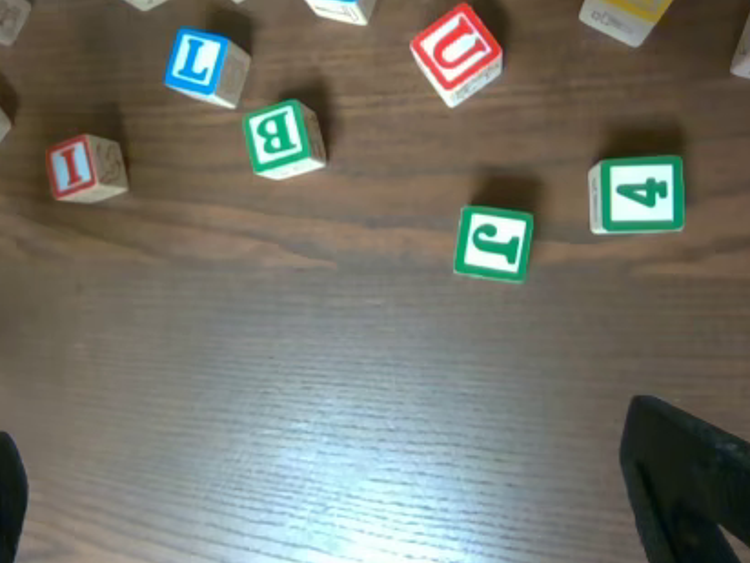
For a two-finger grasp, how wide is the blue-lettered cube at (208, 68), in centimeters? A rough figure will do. 4
